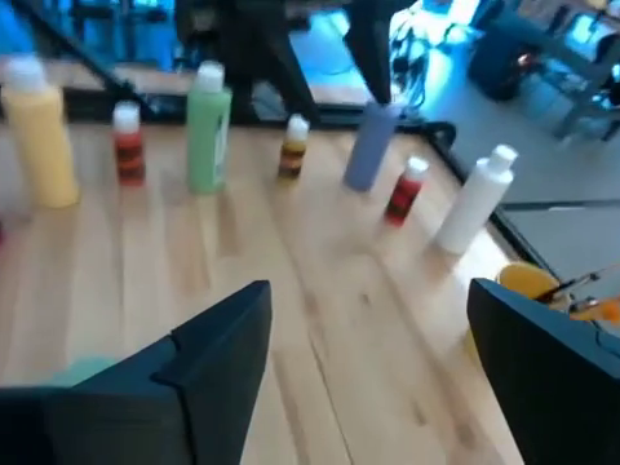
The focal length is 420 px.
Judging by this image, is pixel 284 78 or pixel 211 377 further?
pixel 284 78

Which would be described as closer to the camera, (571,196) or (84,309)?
(84,309)

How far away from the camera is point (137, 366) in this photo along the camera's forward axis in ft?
0.214

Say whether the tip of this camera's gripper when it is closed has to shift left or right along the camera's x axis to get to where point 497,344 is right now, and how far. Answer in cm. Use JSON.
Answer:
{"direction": "right", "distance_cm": 2.3}

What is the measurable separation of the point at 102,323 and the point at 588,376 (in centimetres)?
43.0

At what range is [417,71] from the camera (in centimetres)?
264.1

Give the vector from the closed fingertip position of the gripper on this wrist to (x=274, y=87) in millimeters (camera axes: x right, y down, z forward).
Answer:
(-43, -120, 189)

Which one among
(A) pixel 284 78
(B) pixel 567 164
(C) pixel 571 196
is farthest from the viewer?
(B) pixel 567 164

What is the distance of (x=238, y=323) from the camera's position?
0.268 ft

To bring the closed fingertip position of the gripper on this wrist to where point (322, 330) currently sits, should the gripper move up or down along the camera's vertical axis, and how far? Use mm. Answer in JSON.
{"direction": "down", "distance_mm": 88}

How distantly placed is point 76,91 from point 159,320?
42.8 centimetres

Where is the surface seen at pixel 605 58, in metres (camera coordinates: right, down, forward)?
(2.045, -1.205, 2.731)

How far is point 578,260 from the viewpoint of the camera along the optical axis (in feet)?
6.585

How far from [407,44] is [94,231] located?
247.5 cm

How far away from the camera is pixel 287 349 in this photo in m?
0.430

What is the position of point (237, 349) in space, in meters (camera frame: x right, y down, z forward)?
(-0.014, 0.022, 0.081)

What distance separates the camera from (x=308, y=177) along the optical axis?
0.649 m

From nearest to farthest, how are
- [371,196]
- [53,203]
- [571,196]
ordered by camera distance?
1. [53,203]
2. [371,196]
3. [571,196]

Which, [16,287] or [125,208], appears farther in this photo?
[125,208]

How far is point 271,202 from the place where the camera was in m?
0.591

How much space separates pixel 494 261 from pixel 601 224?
87.16 inches

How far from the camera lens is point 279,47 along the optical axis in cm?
27.0

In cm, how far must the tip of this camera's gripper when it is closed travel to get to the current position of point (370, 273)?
42.6

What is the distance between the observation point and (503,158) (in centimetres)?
49.0

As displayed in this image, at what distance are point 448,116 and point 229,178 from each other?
2670 mm

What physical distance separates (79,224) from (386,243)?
37.8 centimetres

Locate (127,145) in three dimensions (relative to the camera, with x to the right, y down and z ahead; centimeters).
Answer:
(-21.7, -10.4, 51.5)
